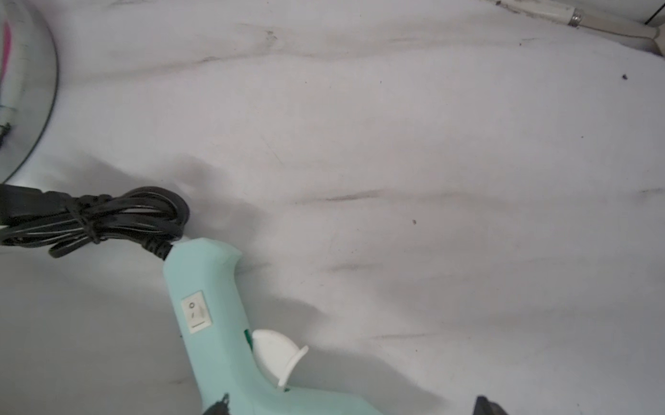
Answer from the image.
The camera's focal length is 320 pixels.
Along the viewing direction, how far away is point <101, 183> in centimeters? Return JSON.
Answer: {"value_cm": 19.5}
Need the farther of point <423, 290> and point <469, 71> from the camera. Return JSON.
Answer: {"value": "point <469, 71>"}
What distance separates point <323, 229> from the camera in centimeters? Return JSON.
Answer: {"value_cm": 17.3}
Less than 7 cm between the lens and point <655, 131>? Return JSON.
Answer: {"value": false}
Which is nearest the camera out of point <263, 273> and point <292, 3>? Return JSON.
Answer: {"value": "point <263, 273>"}
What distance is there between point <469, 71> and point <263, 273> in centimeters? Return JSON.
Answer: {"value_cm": 15.7}
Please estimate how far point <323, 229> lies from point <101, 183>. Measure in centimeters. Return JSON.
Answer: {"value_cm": 13.0}
